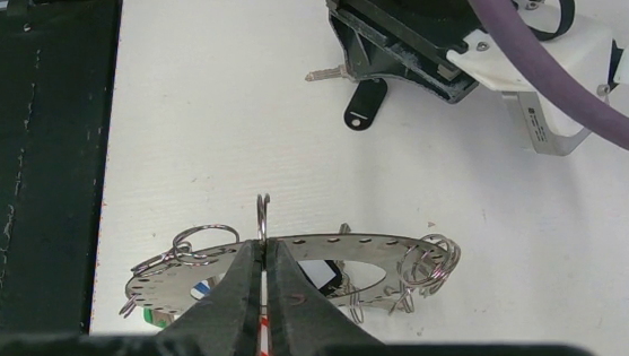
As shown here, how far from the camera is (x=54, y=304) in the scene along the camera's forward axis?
1.028 ft

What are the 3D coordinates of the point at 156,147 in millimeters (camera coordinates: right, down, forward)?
(-121, -23, 363)

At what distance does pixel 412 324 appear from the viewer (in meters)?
0.307

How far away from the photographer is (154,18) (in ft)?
1.369

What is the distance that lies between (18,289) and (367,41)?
0.290 m

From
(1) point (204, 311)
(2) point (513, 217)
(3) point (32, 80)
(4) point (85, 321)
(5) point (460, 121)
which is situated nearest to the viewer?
(1) point (204, 311)

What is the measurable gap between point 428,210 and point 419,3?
0.141 m

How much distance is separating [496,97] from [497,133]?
3.1 centimetres

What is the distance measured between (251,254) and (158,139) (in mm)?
266

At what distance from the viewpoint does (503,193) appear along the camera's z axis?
0.343 metres

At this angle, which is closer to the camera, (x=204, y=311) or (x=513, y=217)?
(x=204, y=311)

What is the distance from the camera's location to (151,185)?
0.350m

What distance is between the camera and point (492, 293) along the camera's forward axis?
12.40 inches

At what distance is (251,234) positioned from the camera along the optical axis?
333mm

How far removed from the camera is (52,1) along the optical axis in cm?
42.8

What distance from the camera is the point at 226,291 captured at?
0.326 ft

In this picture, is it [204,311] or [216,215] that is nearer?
[204,311]

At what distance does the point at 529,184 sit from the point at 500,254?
0.183 feet

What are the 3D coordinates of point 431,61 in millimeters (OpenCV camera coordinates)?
(61, -61, 263)

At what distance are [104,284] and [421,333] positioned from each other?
0.211 meters

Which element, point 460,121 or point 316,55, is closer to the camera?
point 460,121

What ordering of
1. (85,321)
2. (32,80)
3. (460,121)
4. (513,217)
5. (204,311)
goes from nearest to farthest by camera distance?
(204,311)
(85,321)
(513,217)
(460,121)
(32,80)

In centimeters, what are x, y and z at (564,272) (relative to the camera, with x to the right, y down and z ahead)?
(15.7, 6.0, 32.0)
